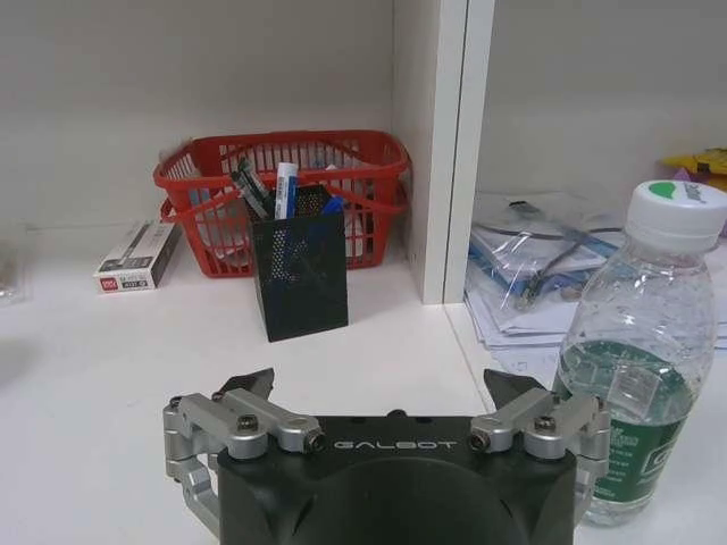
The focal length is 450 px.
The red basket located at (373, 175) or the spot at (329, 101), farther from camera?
The spot at (329, 101).

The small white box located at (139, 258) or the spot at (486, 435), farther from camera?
The small white box located at (139, 258).

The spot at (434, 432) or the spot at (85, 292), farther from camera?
The spot at (85, 292).

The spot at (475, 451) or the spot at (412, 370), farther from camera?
The spot at (412, 370).

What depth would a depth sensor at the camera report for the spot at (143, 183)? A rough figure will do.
Roughly 0.58 m.

